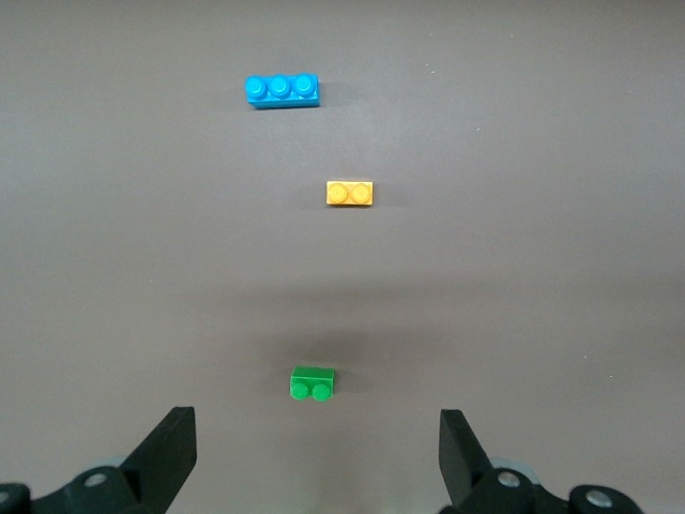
- Where in the image do you see any block, and how far from the camera (in centimetres)?
- (350,193), 56.1 centimetres
- What's the range from the camera to the green brick located at (313,381)? Answer in a sentence.
- Its depth is about 61.0 centimetres.
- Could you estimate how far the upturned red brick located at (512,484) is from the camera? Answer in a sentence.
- This image doesn't seem to have an upturned red brick in it.
